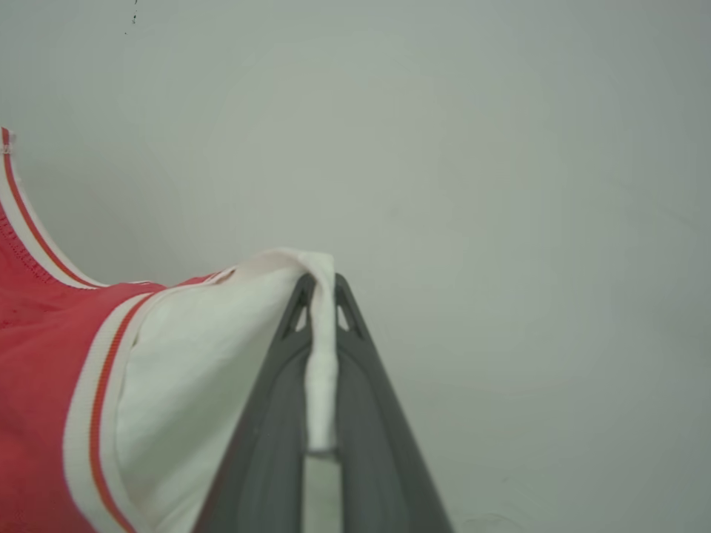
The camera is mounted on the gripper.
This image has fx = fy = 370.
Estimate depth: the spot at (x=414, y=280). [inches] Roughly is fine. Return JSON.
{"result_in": 16}
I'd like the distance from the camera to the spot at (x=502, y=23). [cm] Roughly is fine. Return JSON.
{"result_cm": 32}
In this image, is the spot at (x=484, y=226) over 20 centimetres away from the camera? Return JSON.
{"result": true}
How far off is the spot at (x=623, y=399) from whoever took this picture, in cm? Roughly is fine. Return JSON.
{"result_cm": 42}
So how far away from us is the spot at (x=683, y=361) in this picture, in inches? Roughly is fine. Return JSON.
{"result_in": 16}
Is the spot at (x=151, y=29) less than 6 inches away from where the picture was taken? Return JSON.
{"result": false}
